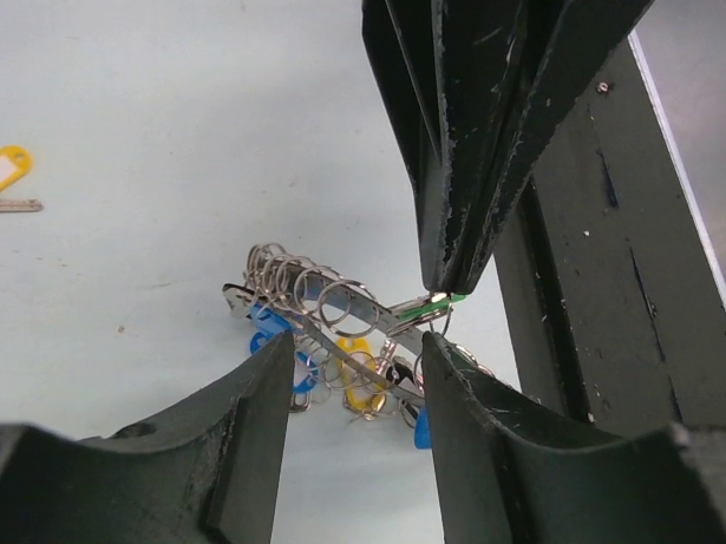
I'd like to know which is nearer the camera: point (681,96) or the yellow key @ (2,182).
yellow key @ (2,182)
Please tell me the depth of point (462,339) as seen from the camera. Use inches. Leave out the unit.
12.1
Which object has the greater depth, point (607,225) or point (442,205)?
point (607,225)
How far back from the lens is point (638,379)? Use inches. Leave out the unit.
12.0
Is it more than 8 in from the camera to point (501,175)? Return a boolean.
False
